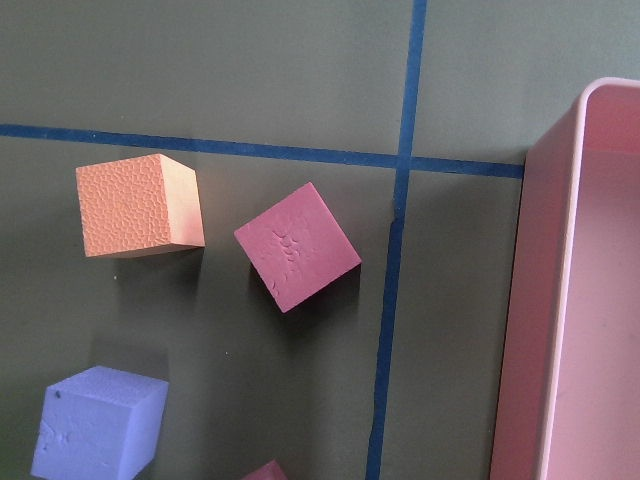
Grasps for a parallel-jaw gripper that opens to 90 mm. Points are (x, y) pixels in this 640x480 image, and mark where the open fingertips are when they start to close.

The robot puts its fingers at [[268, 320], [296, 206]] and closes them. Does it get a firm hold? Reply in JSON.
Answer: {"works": false, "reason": "finger_hits_object"}

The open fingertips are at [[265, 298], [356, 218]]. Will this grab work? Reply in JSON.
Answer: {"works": true}

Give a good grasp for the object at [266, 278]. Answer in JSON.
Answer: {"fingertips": [[254, 279], [352, 216]]}

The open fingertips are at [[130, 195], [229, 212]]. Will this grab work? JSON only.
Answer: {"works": false, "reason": "finger_hits_object"}

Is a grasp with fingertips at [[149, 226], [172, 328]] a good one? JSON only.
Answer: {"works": false, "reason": "finger_hits_object"}

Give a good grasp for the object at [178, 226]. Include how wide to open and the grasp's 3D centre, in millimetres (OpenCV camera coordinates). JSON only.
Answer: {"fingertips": [[115, 158], [172, 264]], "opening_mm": 88, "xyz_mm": [-127, -20, 331]}

